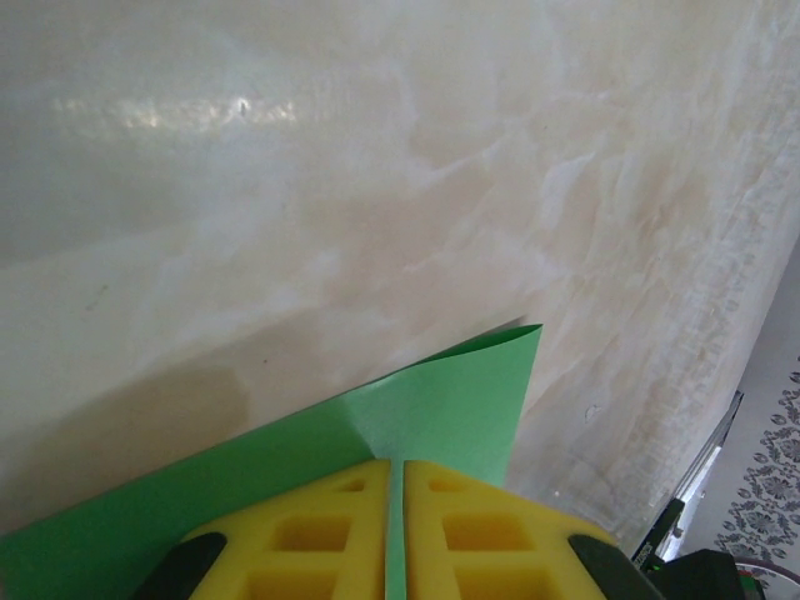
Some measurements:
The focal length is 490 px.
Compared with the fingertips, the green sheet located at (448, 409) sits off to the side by 1.1 centimetres right.
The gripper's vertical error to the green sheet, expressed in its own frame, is 0.8 centimetres up.
